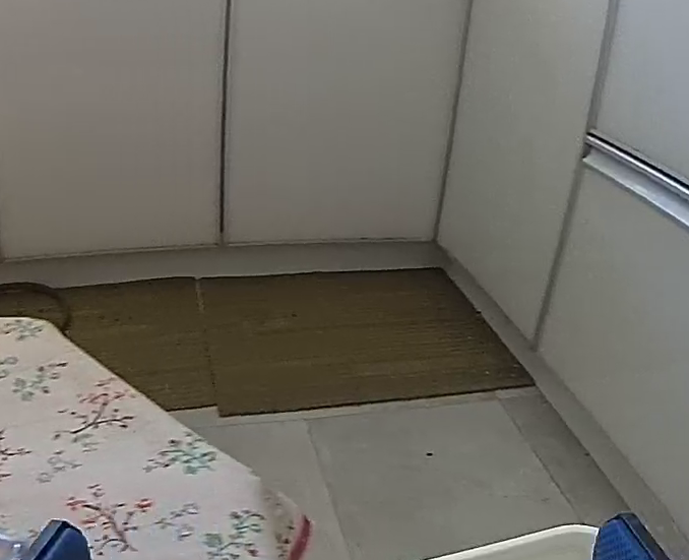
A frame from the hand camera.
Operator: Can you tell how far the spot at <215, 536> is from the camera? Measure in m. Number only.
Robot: 0.338
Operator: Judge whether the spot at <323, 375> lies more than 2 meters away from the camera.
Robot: No.
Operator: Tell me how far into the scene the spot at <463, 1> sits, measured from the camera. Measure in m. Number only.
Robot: 1.000
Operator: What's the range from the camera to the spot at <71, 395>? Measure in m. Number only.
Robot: 0.445
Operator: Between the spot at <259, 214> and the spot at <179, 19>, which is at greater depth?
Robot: spot at <259, 214>
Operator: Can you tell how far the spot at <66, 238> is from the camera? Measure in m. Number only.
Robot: 1.021
